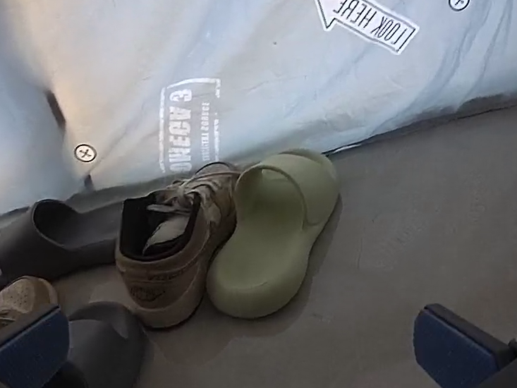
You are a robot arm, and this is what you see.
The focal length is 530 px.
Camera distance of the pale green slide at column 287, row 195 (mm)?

596 mm

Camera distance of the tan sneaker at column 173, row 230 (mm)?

556 mm

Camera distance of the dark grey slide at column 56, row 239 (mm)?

653 mm

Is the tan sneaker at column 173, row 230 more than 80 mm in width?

yes

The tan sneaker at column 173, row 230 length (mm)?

166 mm

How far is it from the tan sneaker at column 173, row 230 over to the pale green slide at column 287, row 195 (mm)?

135 mm

